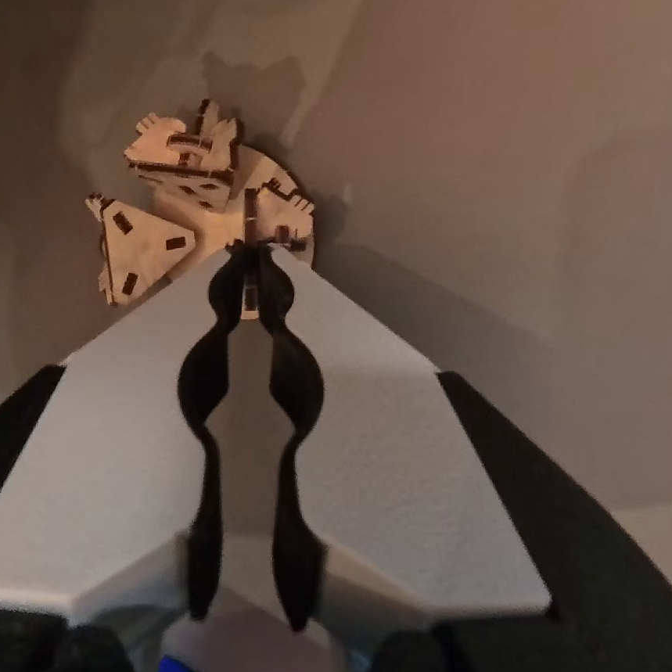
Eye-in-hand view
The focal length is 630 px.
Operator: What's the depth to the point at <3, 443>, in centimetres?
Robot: 7.7 cm
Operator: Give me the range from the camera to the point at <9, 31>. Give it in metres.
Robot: 0.195 m
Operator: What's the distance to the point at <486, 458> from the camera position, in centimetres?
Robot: 8.4 cm
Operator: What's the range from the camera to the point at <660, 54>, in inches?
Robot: 5.1 in
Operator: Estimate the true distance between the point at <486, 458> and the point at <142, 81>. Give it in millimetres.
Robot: 154 mm
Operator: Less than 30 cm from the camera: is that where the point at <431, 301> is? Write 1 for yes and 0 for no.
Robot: 1
